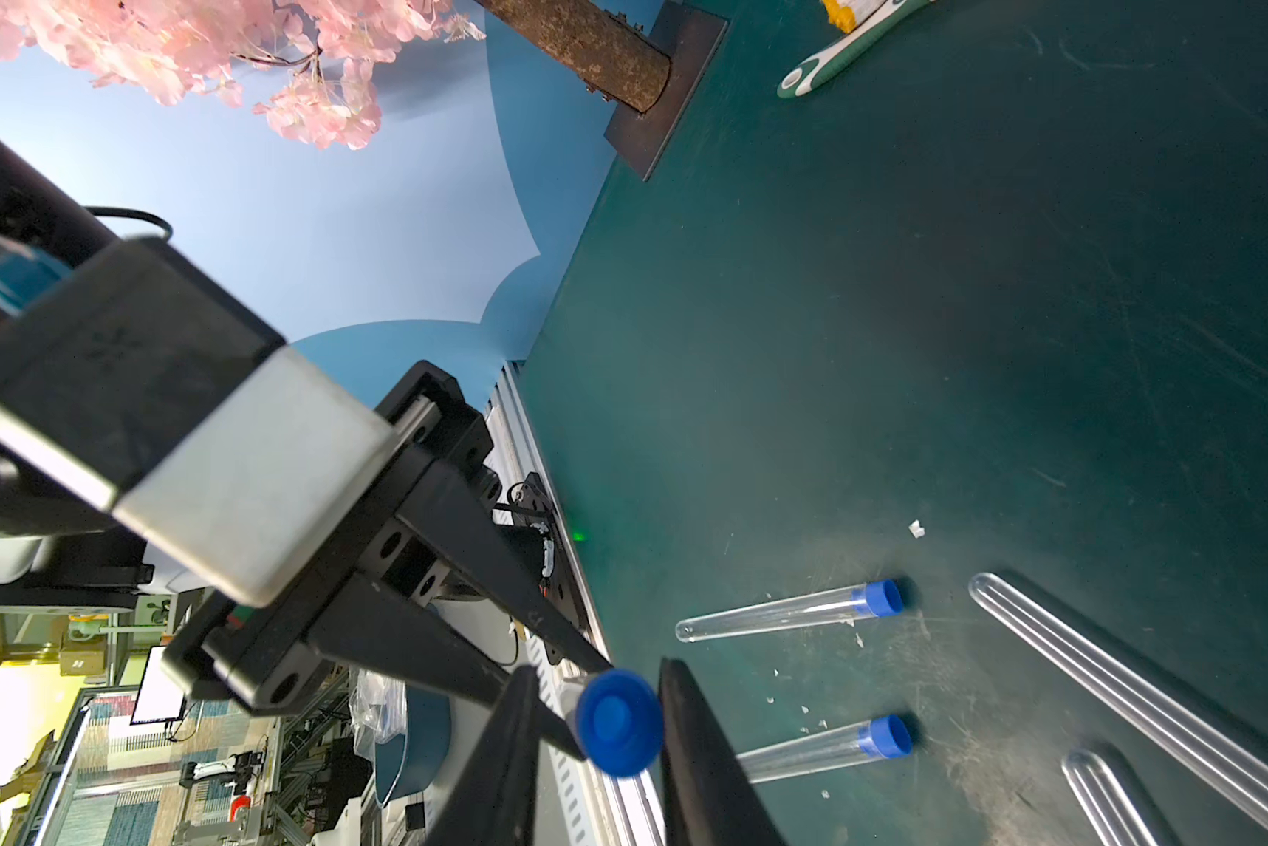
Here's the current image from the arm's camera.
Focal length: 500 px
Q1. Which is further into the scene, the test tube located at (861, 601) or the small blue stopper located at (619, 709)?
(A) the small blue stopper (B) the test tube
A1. (B)

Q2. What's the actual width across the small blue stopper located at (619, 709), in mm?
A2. 15 mm

